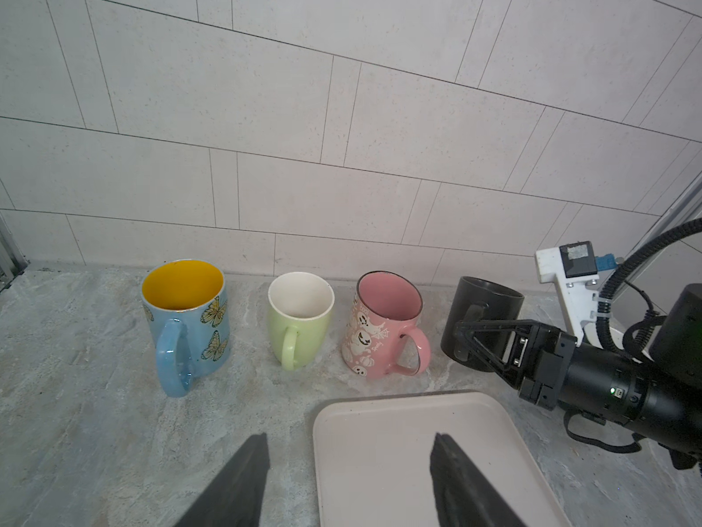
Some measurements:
In the photo, the pink mug seen at <375, 335> is found to the right of the gripper.
The pink mug seen at <375, 335> lies ahead of the gripper tips, along the gripper axis, by 9.3 inches.
In the gripper's forward direction, the gap from the tips to the black mug seen at <497, 303> measures 9.6 inches.
